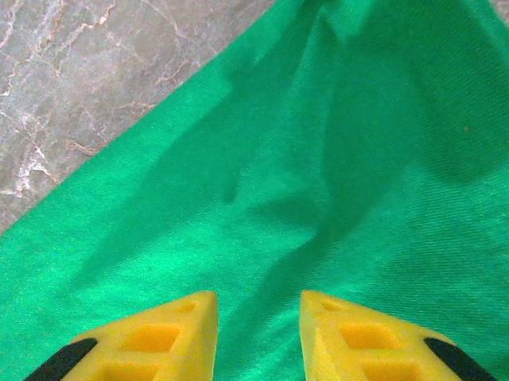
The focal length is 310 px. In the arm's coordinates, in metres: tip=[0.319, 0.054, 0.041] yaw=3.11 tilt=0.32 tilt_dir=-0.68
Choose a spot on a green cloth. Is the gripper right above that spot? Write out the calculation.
Green cloth: pixel (331, 158)
Spot straight below the gripper: (275, 265)
Gap right in the picture ≈ 0.018 m
Gap up in the picture ≈ 0.042 m
Picture right, in the arm's axes = (cos(yaw), sin(yaw)) = (cos(3.11), sin(3.11)) = (-1.000, 0.032)
Picture up, in the arm's axes = (-sin(yaw), cos(yaw)) = (-0.032, -1.000)
Move = gap right * picture right + gap up * picture up = 0.018 * (-1.000, 0.032) + 0.042 * (-0.032, -1.000) = (-0.019, -0.041) m
Target = tip + move = (0.319, 0.054) + (-0.019, -0.041) = (0.300, 0.013) m
Distance to move = sqrt((-0.019)^2 + (-0.041)^2) = 0.045 m
Lined up (within 0.02 m)? 0.045 >= 0.02, so no
